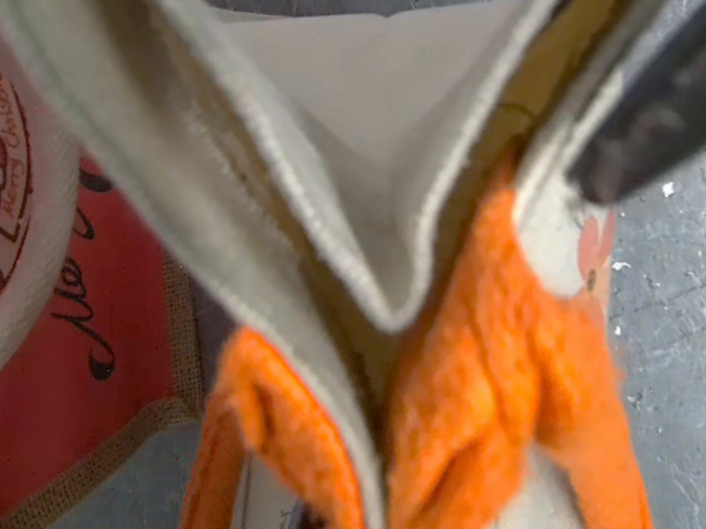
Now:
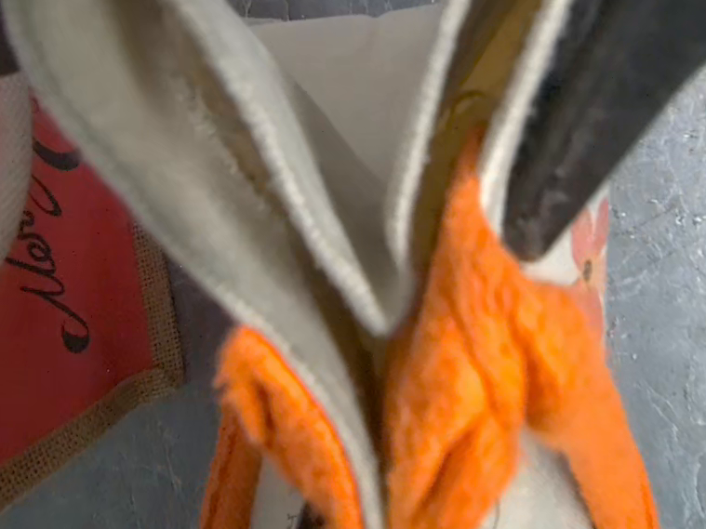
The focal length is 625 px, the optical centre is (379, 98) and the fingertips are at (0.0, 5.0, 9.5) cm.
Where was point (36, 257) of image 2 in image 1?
[68, 282]
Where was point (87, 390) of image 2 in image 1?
[110, 418]
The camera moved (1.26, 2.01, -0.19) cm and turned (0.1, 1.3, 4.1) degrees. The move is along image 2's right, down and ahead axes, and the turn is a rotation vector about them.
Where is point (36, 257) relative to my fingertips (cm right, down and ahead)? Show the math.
In image 1: (68, 282)
Lens distortion: small
With the camera's turn undone = (68, 282) rotated by (-0.1, -1.3, -4.1) degrees = (64, 308)
Disparity in y = 308 - 257 = 51 px
Pixels from centre = 308 - 98 = 210 px
Depth = (focal length * move down - pixels from centre * move ahead) / disparity = (625 * 2.01 - 210 * (-0.19)) / 51 = (1256.25 - (-39.9)) / 51 = 1296.15 / 51 = 25.4 cm
Right of the camera ≈ -13.9 cm
Down from the camera ≈ 6.1 cm
From the fingertips = (right, down, depth) - fingertips = (-13.9, 6.1, 25.4) - (0.0, 5.0, 9.5) = (-13.9, 1.1, 15.9) cm
Would closing now pinch that exact spot? no
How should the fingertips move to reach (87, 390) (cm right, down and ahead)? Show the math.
In image 1: (110, 418)
Lens distortion: small
With the camera's turn undone = (110, 418) rotated by (-0.1, -1.3, -4.1) degrees = (117, 442)
Disparity in y = 442 - 390 = 52 px
Pixels from centre = 442 - 98 = 344 px
Depth = (focal length * move down - pixels from centre * move ahead) / disparity = (625 * 2.01 - 344 * (-0.19)) / 52 = (1256.25 - (-65.36)) / 52 = 1321.61 / 52 = 25.4 cm
Right of the camera ≈ -11.9 cm
Down from the camera ≈ 11.1 cm
From the fingertips = (right, down, depth) - fingertips = (-11.9, 11.1, 25.4) - (0.0, 5.0, 9.5) = (-11.9, 6.1, 15.9) cm
Would closing now pinch that exact spot? no
